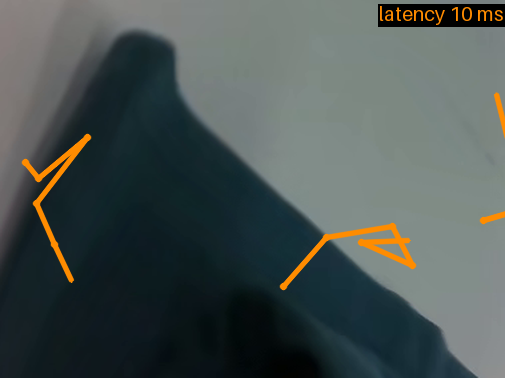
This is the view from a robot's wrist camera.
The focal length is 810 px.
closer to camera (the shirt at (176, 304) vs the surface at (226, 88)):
shirt at (176, 304)
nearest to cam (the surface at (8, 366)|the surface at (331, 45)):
surface at (8, 366)
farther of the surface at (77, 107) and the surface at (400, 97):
surface at (400, 97)
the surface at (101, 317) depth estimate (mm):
197
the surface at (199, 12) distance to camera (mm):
258
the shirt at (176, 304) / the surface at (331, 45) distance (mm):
149
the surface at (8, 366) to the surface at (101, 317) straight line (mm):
27
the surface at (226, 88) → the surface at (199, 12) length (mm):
26
